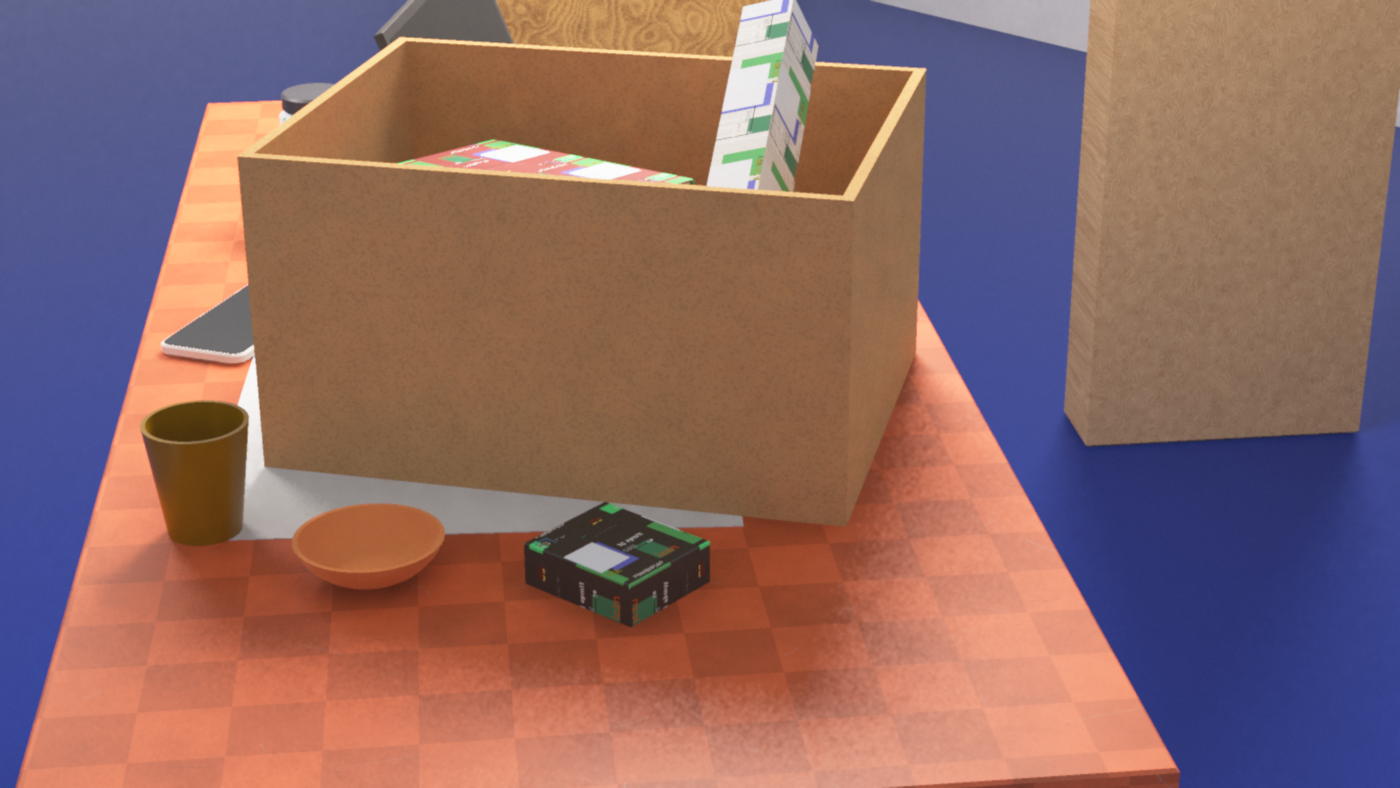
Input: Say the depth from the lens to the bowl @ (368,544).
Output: Somewhere near 1.46m.
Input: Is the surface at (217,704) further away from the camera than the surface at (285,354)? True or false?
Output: false
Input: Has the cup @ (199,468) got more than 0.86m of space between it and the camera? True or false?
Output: true
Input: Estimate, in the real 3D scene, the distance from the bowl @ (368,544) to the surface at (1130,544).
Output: Somewhere around 1.82m.
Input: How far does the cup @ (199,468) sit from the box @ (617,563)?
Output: I get 0.27m.
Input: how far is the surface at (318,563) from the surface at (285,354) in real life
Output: Somewhere around 0.17m.
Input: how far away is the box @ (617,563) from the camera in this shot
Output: The box @ (617,563) sits about 1.38m away.
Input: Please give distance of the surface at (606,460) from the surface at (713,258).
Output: roughly 0.16m
